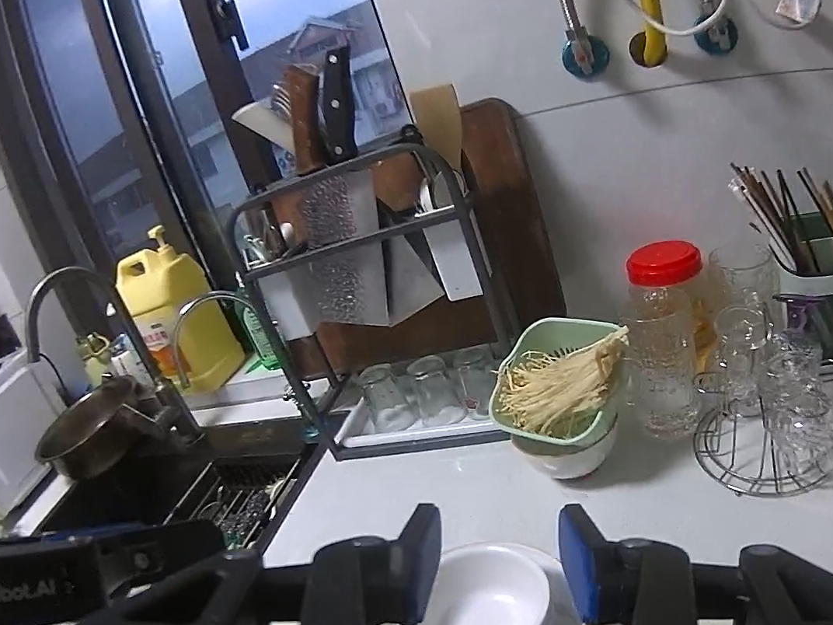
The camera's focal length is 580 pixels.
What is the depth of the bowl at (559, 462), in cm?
57.3
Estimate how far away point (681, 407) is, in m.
0.601
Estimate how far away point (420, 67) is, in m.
0.630
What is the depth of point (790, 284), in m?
0.574
